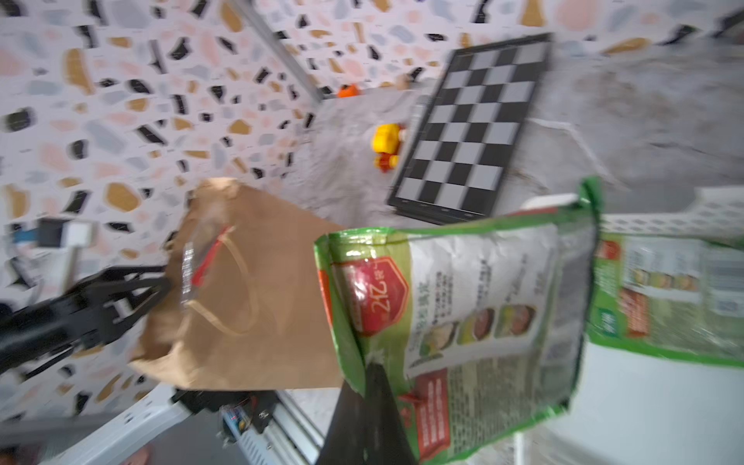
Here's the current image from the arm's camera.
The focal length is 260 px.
To fit around the red label seen at (x=378, y=286), the fingers should spread 0.019 meters.
In this photo, of the green packet seen at (x=474, y=391) and the bag seen at (x=246, y=336), the more distant one is the bag.
The picture puts the red label seen at (x=378, y=286) at a depth of 0.086 meters.
